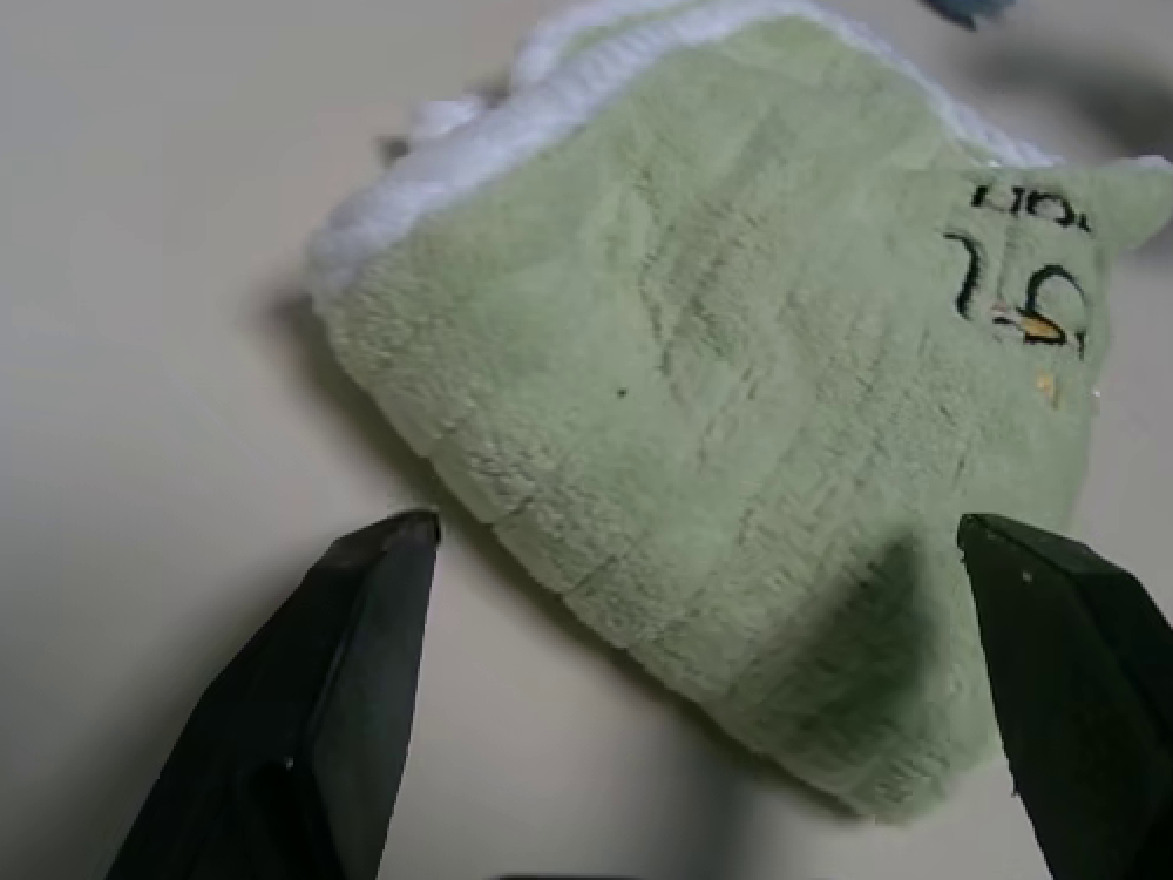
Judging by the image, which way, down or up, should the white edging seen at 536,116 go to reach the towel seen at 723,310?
down
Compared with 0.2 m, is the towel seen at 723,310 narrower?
yep
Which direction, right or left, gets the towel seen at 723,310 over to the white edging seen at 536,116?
left
